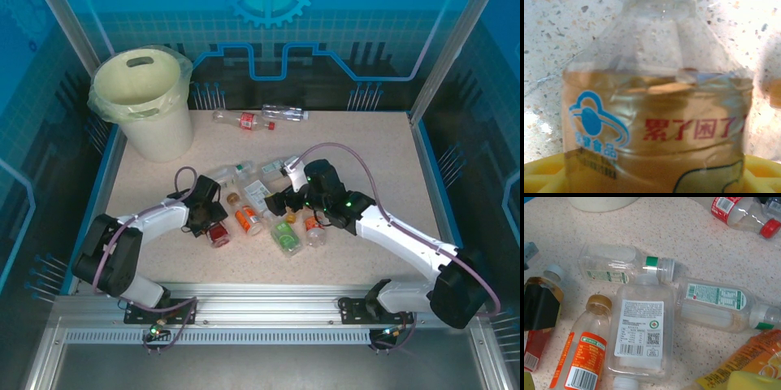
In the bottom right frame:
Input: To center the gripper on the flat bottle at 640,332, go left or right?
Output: Right
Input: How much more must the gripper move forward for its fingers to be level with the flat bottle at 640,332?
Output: 151 mm
